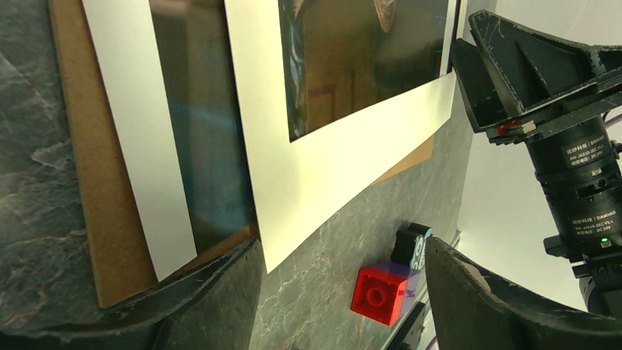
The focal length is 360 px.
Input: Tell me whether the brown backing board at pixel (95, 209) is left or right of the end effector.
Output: left
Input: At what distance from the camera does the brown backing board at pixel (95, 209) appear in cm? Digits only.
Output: 9.3
